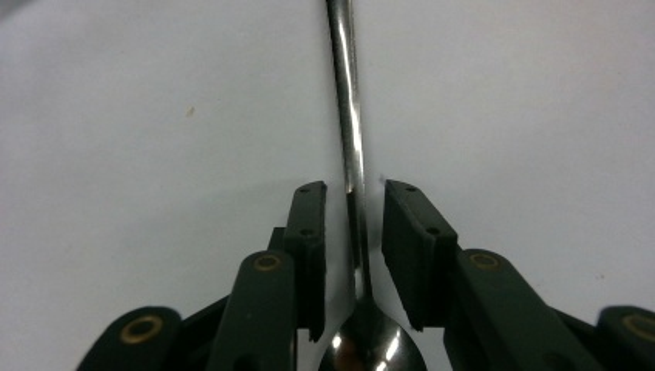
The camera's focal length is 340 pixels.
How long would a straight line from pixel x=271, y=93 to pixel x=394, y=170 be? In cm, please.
4.9
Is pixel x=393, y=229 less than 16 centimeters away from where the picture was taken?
Yes.
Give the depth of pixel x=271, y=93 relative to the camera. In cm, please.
11.2
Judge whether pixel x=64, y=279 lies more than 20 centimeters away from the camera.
No.
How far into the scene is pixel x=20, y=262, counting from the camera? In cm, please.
10.7
